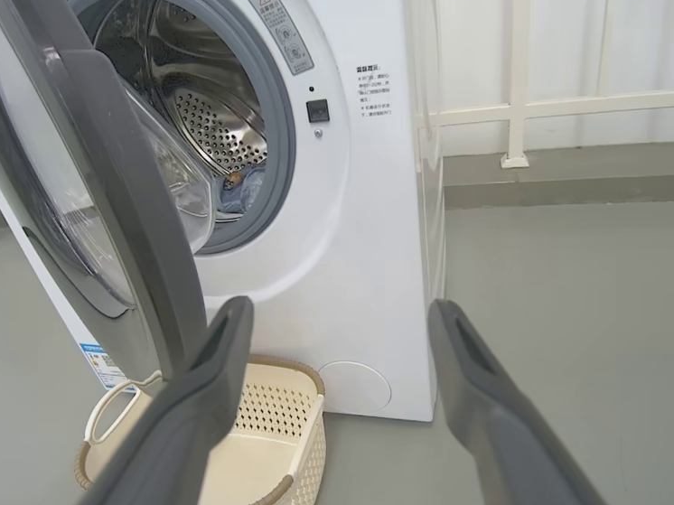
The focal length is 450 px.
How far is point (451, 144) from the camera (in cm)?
119.0
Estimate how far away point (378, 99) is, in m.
0.406
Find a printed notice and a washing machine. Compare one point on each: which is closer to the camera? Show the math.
Printed notice: at (373, 77), depth ~ 39.7 cm
Washing machine: at (180, 60), depth ~ 76.6 cm
Comparison: 39.7 < 76.6
Closer: printed notice
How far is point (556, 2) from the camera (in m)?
1.015
